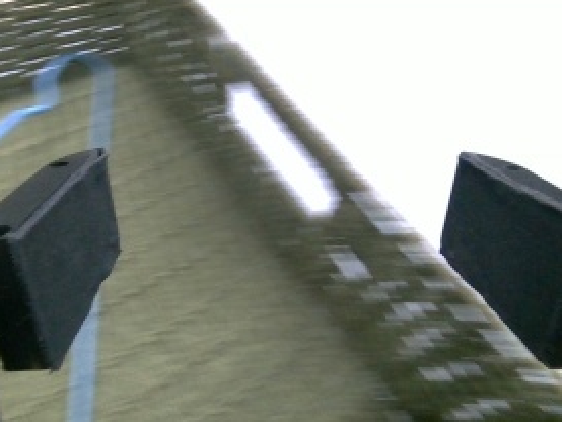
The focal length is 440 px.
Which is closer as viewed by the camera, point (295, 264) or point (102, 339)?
point (102, 339)

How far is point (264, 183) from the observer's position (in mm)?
263

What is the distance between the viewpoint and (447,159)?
355 mm

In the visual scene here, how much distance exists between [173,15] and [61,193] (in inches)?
7.92

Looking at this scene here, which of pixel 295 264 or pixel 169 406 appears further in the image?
pixel 295 264

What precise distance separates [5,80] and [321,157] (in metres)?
0.24

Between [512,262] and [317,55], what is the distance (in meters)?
0.34

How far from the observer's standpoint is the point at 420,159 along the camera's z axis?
1.143ft

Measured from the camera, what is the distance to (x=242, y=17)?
40.2cm

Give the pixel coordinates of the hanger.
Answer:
[84,362]

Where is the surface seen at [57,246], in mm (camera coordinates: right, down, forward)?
(-40, 6, 76)

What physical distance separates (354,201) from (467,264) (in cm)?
9.4

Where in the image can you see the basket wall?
(394,280)

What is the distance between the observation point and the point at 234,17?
399 mm

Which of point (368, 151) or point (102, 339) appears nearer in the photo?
point (102, 339)

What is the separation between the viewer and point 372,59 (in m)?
0.41

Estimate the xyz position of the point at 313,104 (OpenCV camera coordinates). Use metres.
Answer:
(0.026, -0.085, 0.356)

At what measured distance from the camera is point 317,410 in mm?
225

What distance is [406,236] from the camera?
0.577 ft
